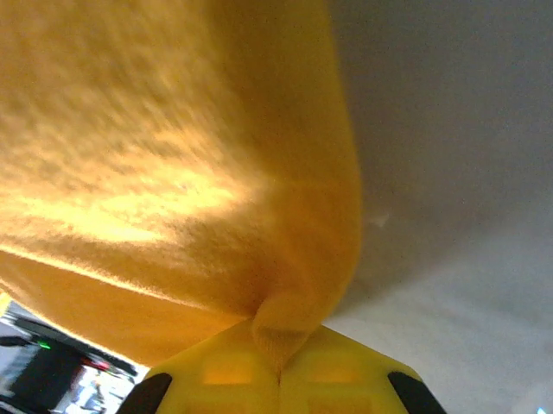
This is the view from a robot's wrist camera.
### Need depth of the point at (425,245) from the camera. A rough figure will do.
6 cm

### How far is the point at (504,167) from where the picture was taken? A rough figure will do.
4 cm

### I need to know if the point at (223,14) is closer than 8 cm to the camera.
Yes

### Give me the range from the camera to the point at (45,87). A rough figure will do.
7 cm

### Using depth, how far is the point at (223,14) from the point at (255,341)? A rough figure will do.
6 cm

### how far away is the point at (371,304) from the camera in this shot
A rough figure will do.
8 cm

